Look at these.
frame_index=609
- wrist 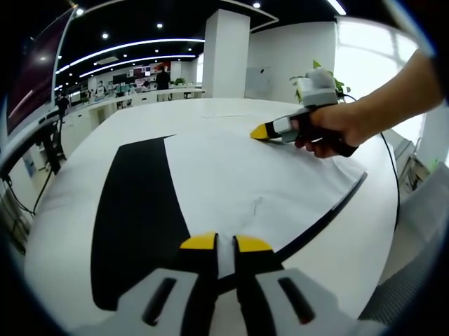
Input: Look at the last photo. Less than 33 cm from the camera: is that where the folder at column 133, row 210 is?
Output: Yes
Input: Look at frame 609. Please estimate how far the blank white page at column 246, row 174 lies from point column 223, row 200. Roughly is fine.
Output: 6 cm
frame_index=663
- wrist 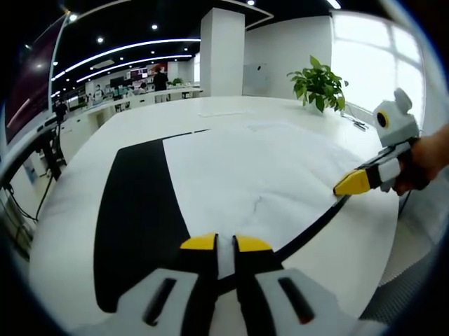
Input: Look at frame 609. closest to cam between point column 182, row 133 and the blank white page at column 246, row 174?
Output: The blank white page at column 246, row 174
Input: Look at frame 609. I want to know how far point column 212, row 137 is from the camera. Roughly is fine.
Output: 31 cm
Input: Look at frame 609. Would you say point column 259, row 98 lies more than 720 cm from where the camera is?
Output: No
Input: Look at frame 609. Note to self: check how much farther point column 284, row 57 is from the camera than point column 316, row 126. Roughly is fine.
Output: 215 cm
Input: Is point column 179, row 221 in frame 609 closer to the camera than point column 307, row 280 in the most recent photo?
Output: No
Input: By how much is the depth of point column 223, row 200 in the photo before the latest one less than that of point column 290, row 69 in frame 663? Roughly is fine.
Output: 214 cm
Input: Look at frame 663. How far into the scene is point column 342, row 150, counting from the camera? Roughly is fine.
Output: 26 cm
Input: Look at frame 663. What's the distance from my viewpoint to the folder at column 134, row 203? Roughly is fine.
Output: 15 cm
